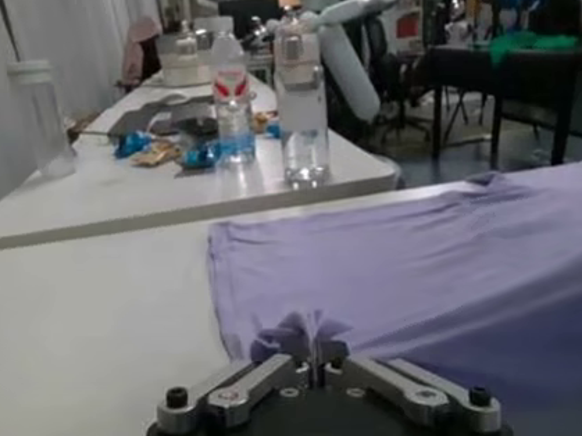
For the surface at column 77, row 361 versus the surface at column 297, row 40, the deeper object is the surface at column 297, row 40.
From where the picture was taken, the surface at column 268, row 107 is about 128 cm away.
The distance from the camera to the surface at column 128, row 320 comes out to 37 cm.
